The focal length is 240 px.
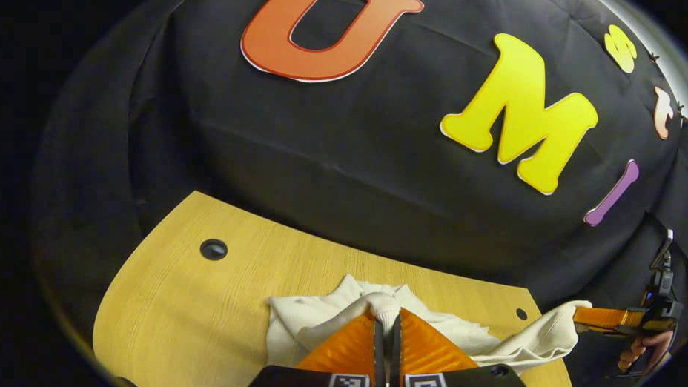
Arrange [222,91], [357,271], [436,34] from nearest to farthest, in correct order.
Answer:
[436,34], [222,91], [357,271]

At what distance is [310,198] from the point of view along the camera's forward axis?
46.8cm

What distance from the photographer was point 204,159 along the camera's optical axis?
44.6cm

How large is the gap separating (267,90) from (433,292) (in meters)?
0.61

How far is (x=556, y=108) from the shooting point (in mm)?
297

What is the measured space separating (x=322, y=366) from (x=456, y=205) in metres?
0.45

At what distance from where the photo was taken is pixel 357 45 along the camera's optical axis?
1.026ft

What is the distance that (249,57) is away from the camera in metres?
0.33

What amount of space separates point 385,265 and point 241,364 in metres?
0.41

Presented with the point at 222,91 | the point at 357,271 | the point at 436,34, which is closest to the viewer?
the point at 436,34

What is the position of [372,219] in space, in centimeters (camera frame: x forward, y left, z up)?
(48.2, -5.8, -6.0)

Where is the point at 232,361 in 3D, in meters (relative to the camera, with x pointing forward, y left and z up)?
(0.228, 0.180, -0.257)

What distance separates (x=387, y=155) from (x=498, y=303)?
587 mm

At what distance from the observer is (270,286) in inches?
15.35

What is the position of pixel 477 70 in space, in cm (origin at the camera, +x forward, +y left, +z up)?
(30.2, -20.6, 24.5)

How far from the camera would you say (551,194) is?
1.293 ft

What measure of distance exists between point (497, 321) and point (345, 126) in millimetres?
663

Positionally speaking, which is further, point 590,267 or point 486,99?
point 590,267

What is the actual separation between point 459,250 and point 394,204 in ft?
0.76

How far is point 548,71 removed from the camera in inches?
10.33

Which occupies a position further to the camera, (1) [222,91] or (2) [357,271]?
(2) [357,271]

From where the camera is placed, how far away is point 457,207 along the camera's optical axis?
454 millimetres

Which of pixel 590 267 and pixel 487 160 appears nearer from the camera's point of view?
pixel 487 160
